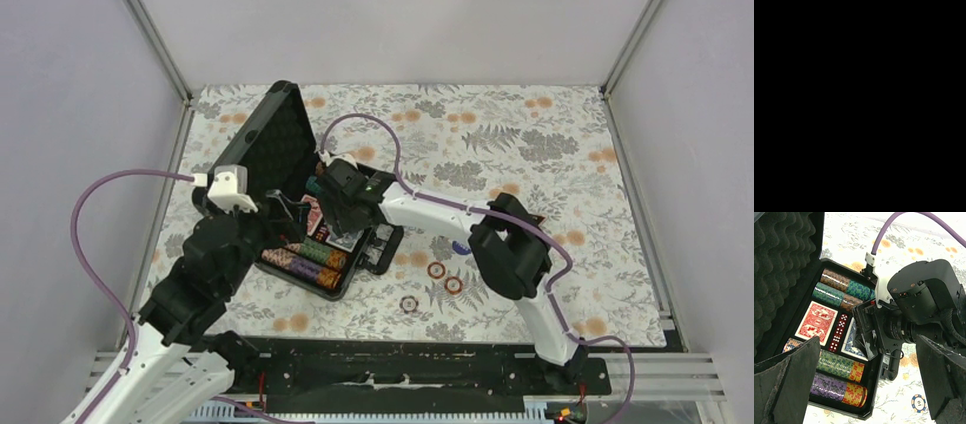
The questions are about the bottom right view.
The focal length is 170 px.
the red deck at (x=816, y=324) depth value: 0.385m
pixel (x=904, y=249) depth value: 0.632m
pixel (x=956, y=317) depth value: 0.179m
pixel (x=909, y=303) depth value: 0.190m
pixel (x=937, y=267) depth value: 0.169m
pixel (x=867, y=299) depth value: 0.442m
